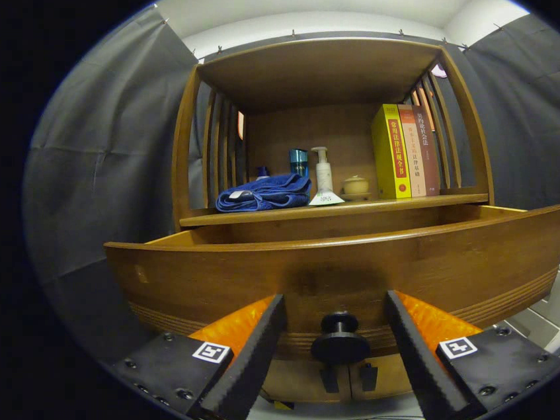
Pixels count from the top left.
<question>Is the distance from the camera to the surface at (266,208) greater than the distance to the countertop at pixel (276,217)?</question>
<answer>yes</answer>
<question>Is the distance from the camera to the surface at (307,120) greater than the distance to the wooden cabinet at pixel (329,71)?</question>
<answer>yes</answer>
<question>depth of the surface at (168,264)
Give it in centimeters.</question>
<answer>17.7 centimeters</answer>
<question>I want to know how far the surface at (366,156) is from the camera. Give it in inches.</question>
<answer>24.2 inches</answer>
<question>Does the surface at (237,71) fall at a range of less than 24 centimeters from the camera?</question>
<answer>no</answer>
